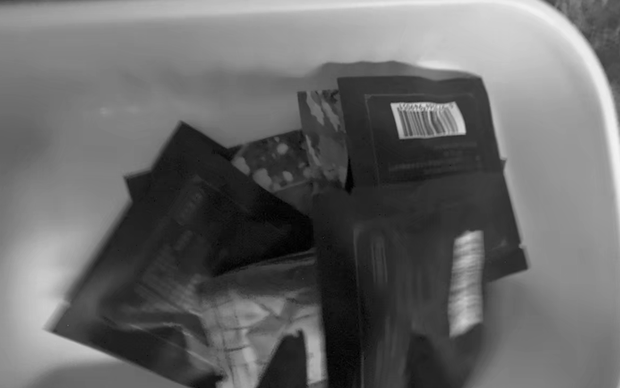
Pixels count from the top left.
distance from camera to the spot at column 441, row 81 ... 15 centimeters.
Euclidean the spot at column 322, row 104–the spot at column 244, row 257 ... 7 centimeters.
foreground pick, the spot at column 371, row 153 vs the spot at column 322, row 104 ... The spot at column 371, row 153.
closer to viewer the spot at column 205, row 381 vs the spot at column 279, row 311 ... The spot at column 279, row 311.
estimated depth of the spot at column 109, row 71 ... 14 centimeters.
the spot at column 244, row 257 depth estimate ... 16 centimeters.
